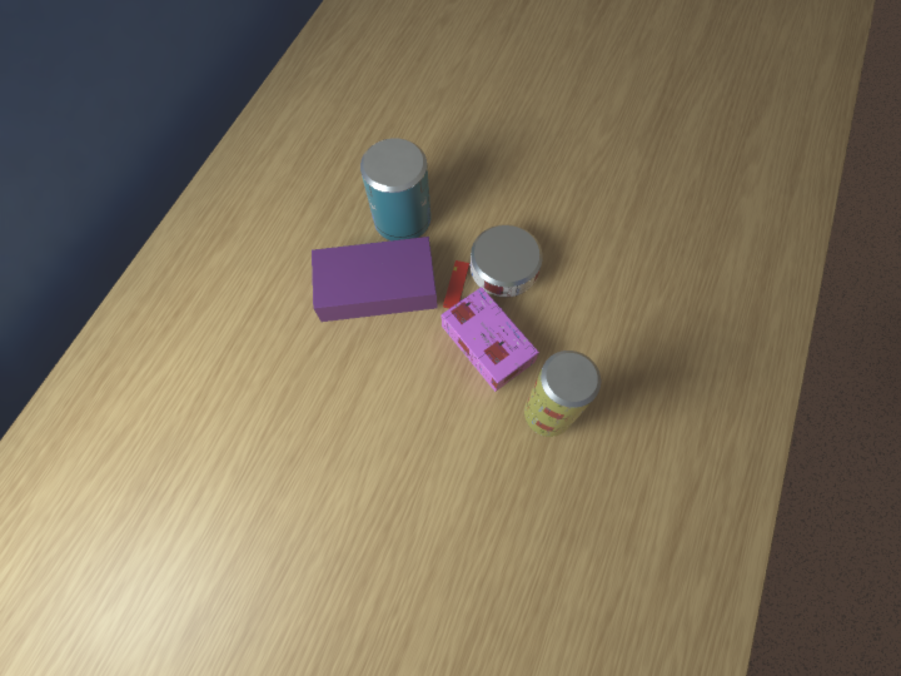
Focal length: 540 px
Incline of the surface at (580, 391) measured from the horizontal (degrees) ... 0°
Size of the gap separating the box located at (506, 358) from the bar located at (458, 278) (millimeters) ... 6 millimeters
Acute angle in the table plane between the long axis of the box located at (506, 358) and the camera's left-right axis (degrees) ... 53°
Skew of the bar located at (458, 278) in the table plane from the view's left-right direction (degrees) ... 76°
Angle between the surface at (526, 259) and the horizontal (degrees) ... 0°
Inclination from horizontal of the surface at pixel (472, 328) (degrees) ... 0°
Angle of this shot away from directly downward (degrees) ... 22°
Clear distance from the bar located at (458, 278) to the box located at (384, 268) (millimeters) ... 7 millimeters
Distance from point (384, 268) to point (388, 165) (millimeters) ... 113 millimeters
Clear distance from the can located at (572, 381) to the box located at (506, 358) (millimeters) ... 28 millimeters
